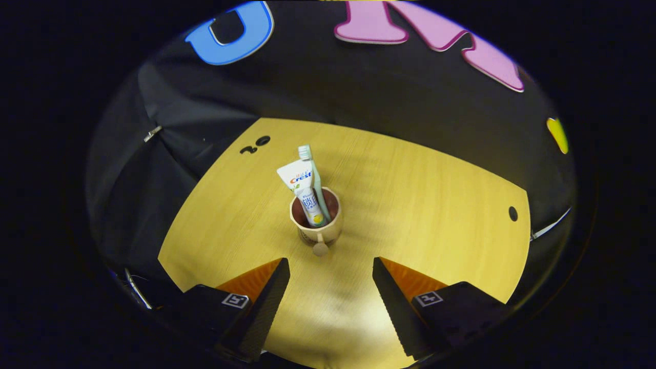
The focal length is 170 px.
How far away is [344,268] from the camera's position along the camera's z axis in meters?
0.282

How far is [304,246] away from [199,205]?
0.381 m

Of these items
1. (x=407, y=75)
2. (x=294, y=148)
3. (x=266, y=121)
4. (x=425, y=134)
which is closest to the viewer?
(x=407, y=75)

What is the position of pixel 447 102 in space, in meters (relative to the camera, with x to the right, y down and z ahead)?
(0.247, -0.206, 0.229)

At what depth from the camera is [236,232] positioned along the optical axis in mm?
345

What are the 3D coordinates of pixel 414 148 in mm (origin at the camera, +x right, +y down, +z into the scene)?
(247, -133, 414)

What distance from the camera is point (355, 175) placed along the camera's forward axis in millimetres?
392

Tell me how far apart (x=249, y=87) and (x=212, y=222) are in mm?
472

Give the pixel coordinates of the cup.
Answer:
[316,225]

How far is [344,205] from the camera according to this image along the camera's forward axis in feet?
1.161

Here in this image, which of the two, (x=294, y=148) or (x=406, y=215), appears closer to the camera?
(x=406, y=215)

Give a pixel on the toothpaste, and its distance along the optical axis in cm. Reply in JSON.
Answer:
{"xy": [303, 192], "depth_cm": 20.1}

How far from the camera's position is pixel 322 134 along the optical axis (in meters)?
0.489

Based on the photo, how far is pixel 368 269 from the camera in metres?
0.274

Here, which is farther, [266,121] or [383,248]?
[266,121]

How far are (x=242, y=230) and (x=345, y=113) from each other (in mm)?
437

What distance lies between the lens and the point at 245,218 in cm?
36.3

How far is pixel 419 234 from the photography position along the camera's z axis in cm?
29.5

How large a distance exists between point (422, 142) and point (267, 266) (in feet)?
1.580
